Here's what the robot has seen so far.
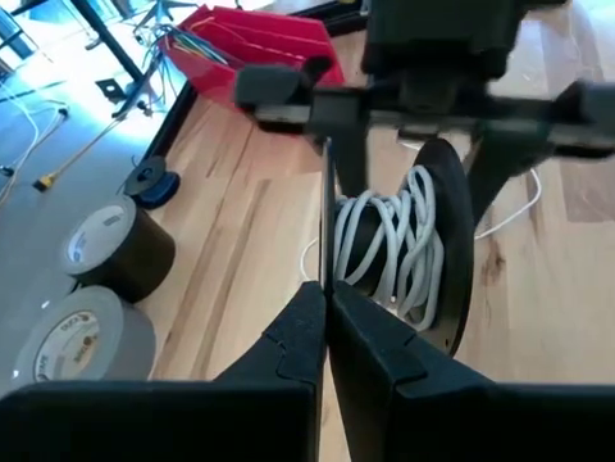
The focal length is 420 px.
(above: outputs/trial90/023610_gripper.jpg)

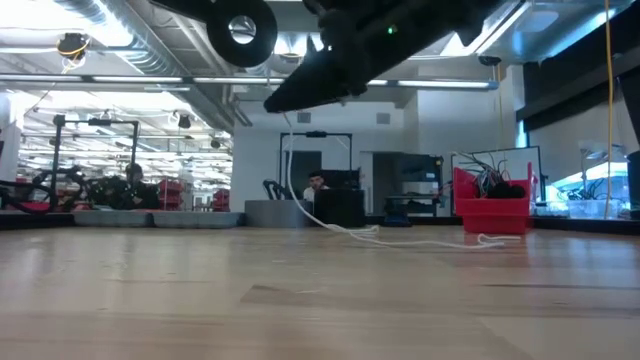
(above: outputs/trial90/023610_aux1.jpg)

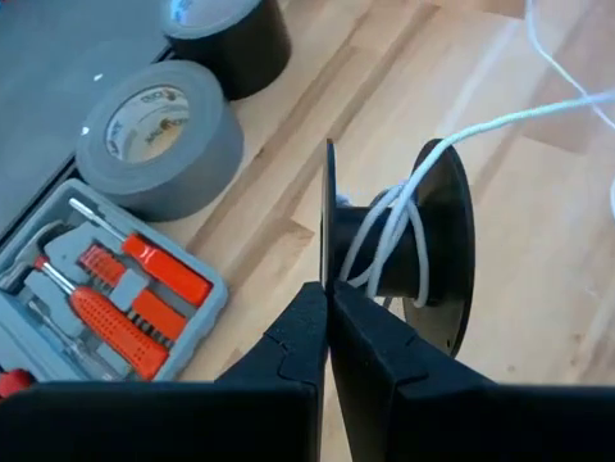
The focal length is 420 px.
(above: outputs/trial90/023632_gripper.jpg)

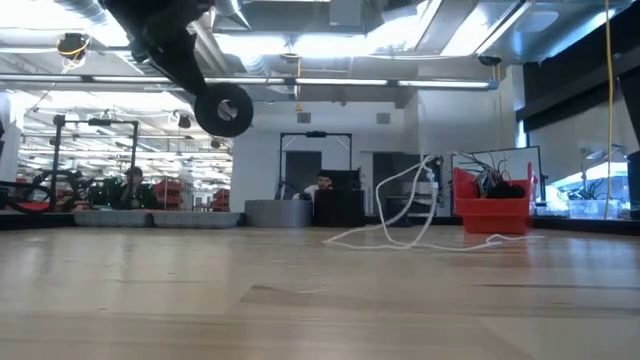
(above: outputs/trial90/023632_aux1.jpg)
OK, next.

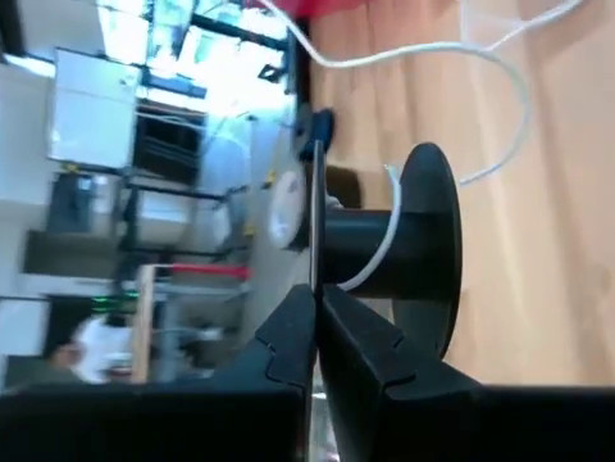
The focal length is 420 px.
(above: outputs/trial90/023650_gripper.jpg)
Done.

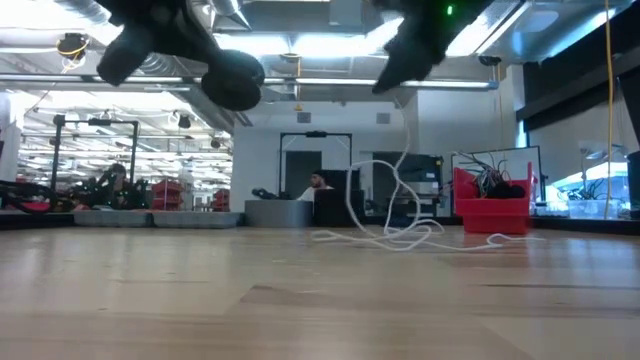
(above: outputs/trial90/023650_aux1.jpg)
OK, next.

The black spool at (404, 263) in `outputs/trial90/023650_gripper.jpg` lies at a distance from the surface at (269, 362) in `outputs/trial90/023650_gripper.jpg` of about 7 cm.
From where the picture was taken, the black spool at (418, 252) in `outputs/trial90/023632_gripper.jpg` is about 13 cm away.
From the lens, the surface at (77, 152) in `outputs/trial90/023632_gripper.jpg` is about 34 cm away.
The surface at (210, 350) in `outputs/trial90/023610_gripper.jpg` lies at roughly 39 cm from the camera.
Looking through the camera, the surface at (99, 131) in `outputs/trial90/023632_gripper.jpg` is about 35 cm away.
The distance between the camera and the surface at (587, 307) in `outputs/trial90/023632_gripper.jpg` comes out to 26 cm.
